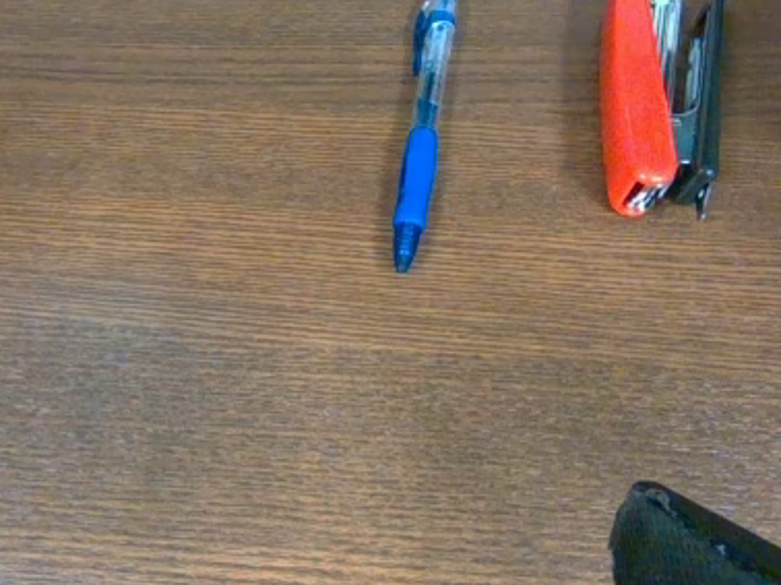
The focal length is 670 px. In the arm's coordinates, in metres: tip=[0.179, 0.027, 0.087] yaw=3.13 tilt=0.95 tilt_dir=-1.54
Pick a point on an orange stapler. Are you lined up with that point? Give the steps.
Orange stapler: pixel (658, 114)
Where the gripper would land if lowered straight down: (311, 576)
Gap right in the picture ~ 0.118 m
Gap up in the picture ~ 0.141 m
Picture right, in the arm's axes = (cos(yaw), sin(yaw)) = (cos(3.13), sin(3.13)) = (-1.000, 0.012)
Picture up, in the arm's axes = (-sin(yaw), cos(yaw)) = (-0.012, -1.000)
Move = gap right * picture right + gap up * picture up = 0.118 * (-1.000, 0.012) + 0.141 * (-0.012, -1.000) = (-0.120, -0.140) m
Target = tip + move = (0.179, 0.027) + (-0.120, -0.140) = (0.059, -0.113) m
Distance to move = sqrt((-0.120)**2 + (-0.140)**2) = 0.184 m
Lined up (within 0.02 m)? 0.184 >= 0.02, so no
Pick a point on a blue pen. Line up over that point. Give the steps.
Blue pen: pixel (432, 29)
Where the gripper would land if lowered straight down: (311, 576)
Gap right in the picture ~ 0.050 m
Gap up in the picture ~ 0.200 m
Picture right, in the arm's axes = (cos(yaw), sin(yaw)) = (cos(3.13), sin(3.13)) = (-1.000, 0.012)
Picture up, in the arm's axes = (-sin(yaw), cos(yaw)) = (-0.012, -1.000)
Move = gap right * picture right + gap up * picture up = 0.050 * (-1.000, 0.012) + 0.200 * (-0.012, -1.000) = (-0.052, -0.199) m
Target = tip + move = (0.179, 0.027) + (-0.052, -0.199) = (0.127, -0.172) m
Distance to move = sqrt((-0.052)**2 + (-0.199)**2) = 0.206 m
Lined up before the move (within 0.02 m)? 0.206 >= 0.02, so no
